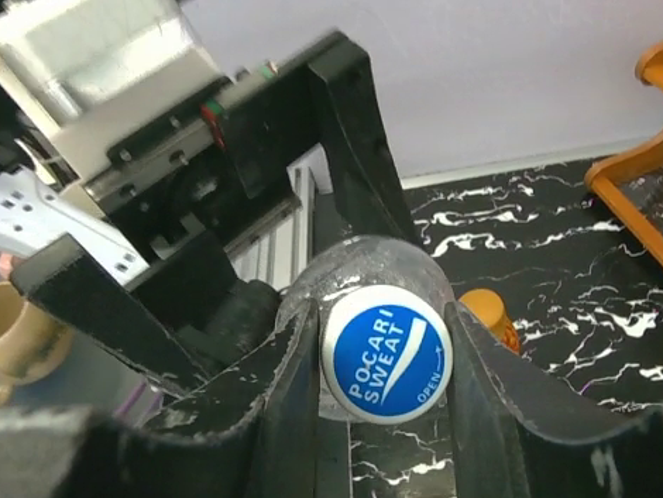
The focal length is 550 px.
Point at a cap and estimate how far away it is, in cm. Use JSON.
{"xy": [385, 340], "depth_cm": 12.7}
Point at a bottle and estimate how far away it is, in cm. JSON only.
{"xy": [380, 291], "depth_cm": 13.0}
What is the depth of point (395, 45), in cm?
62.3
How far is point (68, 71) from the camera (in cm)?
13.2
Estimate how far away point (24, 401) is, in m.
0.578
